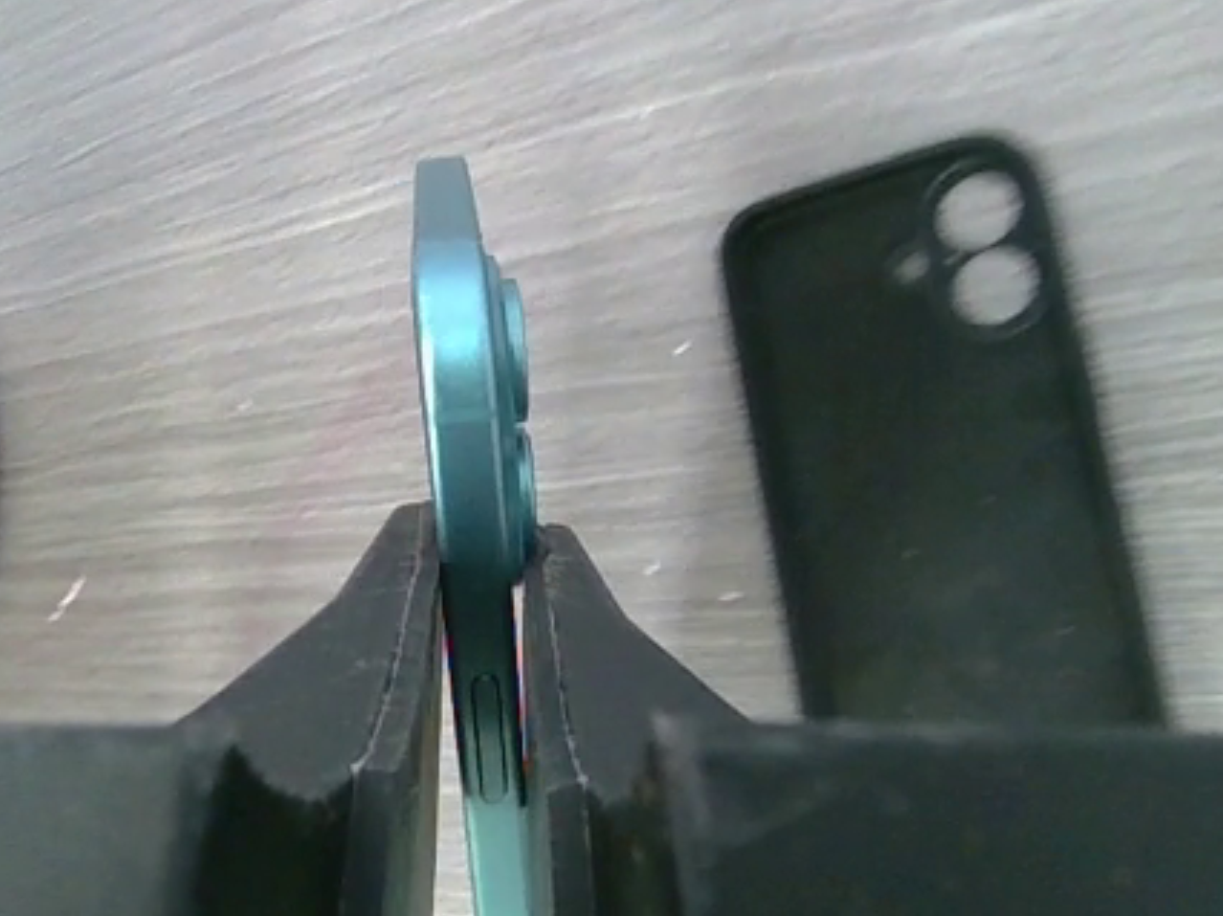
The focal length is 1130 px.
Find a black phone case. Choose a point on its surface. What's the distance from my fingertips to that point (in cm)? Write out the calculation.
Where the fingertips would meet: pixel (482, 551), depth ≈ 14.9 cm
Black phone case: pixel (937, 480), depth ≈ 25.1 cm
Ahead = object depth - fingertip depth = 25.1 - 14.9 = 10.2 cm
Right of the fingertips ≈ 10.0 cm
Down from the fingertips ≈ -0.3 cm
Straight-line distance = sqrt(ahead^2 + right^2 + down^2) = sqrt(10.2^2 + 10.0^2 + (-0.3)^2) = 14.3 cm
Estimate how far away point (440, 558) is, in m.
0.123
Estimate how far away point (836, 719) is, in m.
0.259
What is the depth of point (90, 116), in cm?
41.8
